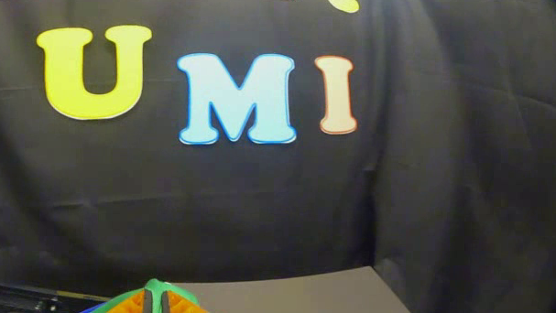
pixel column 366, row 166 depth value: 115cm.
depth reading for pixel column 141, row 226: 80cm.
range to pixel column 365, row 192: 117cm.
pixel column 251, row 59 / pixel column 141, row 226 distance: 68cm.
which nearer pixel column 377, row 232 vs pixel column 251, row 59: Pixel column 251, row 59.
depth at pixel column 172, row 122: 81cm.
pixel column 70, row 150 camera distance: 67cm.
